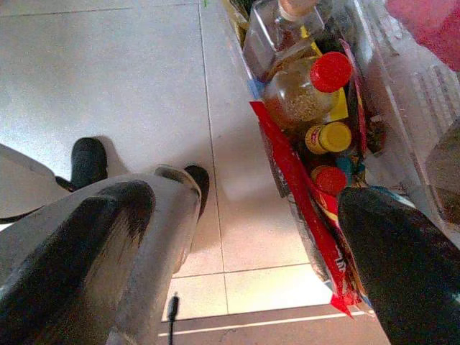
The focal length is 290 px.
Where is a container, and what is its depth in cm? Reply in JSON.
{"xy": [331, 136], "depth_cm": 31.1}
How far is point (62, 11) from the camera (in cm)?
61.2
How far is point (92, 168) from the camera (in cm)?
60.8
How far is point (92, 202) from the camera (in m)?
0.074
